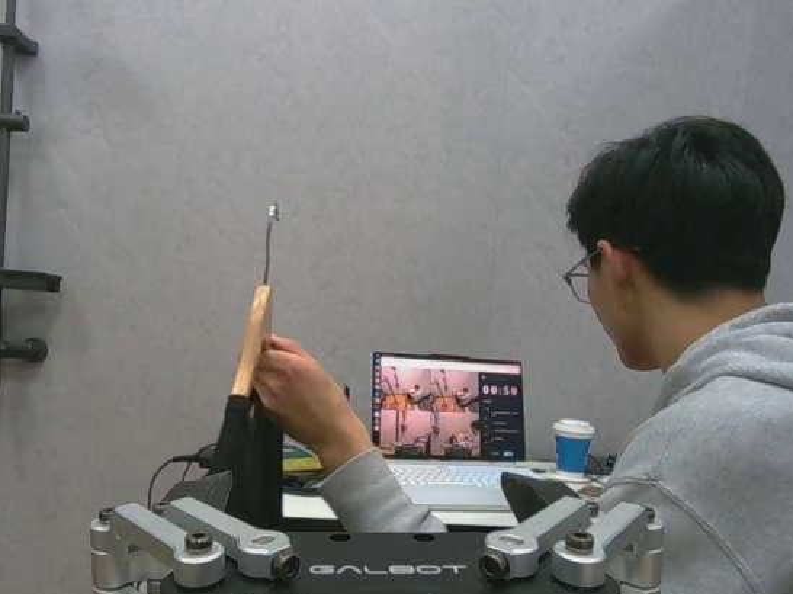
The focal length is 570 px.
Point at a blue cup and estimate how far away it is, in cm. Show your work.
Pixel: (574, 434)
Opposite edges: (568, 472), (575, 420)
Size in the image = √((575 − 568)² + (472 − 420)²) = 52 px
Physical size ≈ 11.6 cm
Distance from the camera = focal length × physical size ÷ size in the image = 570 × 11.6 ÷ 52 = 127.2 cm
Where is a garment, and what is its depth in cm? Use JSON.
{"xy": [719, 458], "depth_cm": 41.4}
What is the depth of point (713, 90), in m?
1.435
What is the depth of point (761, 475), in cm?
40.4
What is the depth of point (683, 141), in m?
0.563
